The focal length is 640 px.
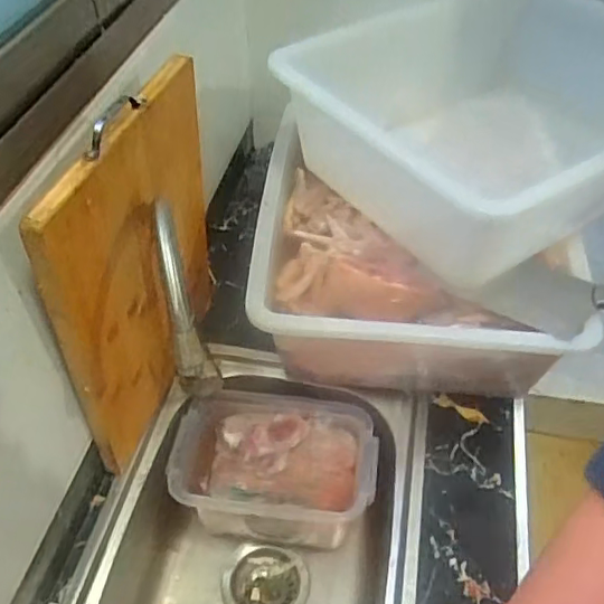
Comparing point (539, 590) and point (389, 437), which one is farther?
point (389, 437)

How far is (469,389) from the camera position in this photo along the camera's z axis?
2.506 ft

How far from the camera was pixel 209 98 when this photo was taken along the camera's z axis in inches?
37.65

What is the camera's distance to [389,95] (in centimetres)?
85.6

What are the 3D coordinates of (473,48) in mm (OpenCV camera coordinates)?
(227, -335, 849)

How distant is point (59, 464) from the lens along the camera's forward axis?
61.5 cm

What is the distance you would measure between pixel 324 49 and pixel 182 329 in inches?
15.69

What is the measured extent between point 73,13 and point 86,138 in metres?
0.109

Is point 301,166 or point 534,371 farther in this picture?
point 301,166

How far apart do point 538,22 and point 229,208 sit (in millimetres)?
509

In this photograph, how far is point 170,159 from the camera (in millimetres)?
611

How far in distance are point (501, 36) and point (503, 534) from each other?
24.60 inches

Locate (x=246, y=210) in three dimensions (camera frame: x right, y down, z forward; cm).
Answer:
(-8.9, -14.6, 103.2)

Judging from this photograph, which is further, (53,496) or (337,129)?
(337,129)

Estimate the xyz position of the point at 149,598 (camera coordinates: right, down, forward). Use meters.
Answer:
(-0.183, 0.356, 0.770)

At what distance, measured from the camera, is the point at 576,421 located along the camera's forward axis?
1389 mm

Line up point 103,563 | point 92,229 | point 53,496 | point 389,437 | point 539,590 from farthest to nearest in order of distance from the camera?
point 389,437, point 103,563, point 53,496, point 92,229, point 539,590

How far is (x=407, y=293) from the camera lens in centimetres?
71.6

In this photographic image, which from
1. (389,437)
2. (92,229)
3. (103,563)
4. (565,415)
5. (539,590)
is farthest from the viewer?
(565,415)

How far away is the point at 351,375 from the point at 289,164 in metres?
0.301

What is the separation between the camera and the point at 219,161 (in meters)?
1.071

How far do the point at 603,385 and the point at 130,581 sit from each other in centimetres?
104.5

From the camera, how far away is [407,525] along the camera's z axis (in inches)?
27.28
